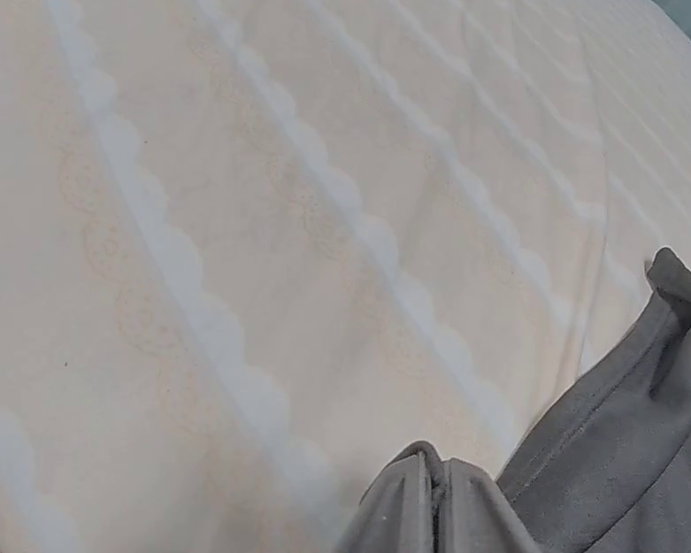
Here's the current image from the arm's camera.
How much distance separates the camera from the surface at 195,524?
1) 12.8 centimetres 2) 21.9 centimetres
1

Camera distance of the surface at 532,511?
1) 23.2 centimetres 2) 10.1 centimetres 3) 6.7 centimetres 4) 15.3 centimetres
4

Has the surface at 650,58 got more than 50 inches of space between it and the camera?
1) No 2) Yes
1

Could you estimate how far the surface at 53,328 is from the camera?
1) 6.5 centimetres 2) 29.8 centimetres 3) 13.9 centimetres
3

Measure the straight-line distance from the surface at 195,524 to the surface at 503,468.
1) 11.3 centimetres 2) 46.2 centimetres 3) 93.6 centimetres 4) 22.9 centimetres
1

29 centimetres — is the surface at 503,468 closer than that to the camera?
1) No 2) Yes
2

